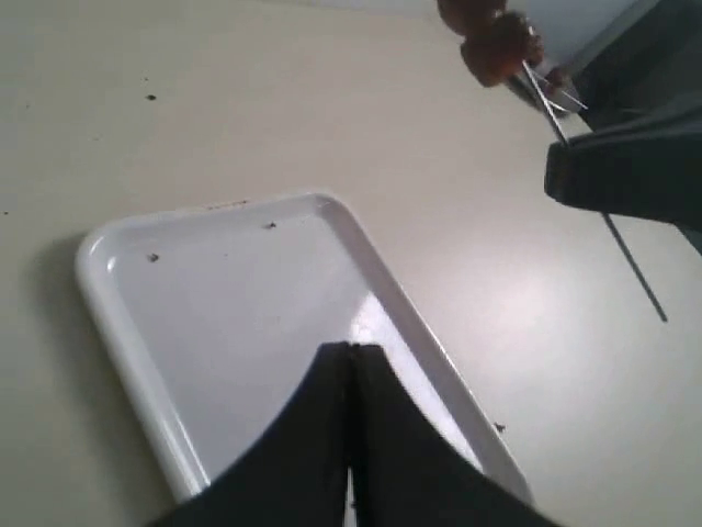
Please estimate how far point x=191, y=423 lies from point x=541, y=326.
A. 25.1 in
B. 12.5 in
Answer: B. 12.5 in
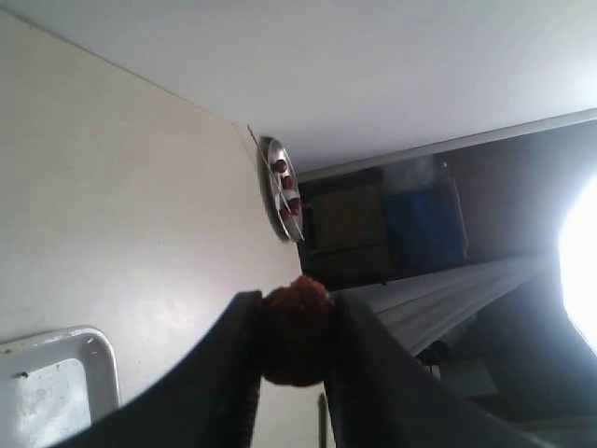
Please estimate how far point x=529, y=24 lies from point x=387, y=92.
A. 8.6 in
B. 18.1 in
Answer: A. 8.6 in
